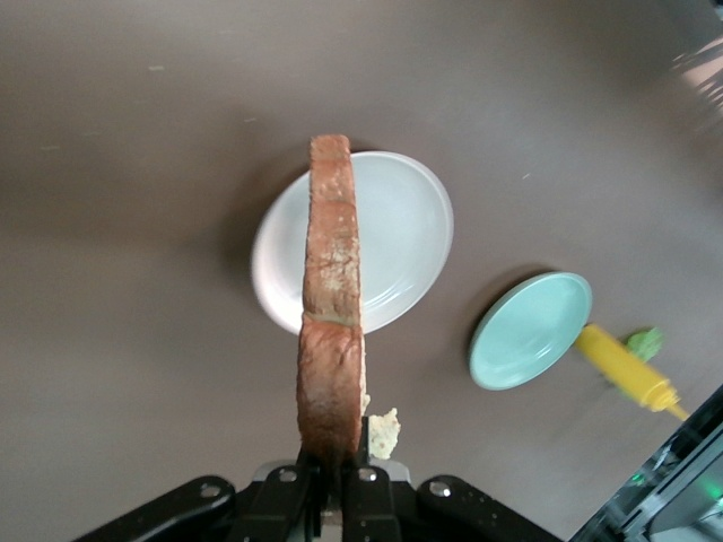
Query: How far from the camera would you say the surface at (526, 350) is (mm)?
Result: It's about 668 millimeters away.
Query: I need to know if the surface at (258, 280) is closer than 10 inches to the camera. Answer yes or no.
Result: No.
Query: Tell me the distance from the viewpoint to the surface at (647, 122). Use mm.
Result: The surface at (647, 122) sits about 525 millimeters away.
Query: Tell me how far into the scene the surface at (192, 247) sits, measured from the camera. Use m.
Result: It's about 0.376 meters away.
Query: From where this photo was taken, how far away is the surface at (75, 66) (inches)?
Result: It's about 11.0 inches away.
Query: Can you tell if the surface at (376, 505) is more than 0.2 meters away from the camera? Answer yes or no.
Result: No.
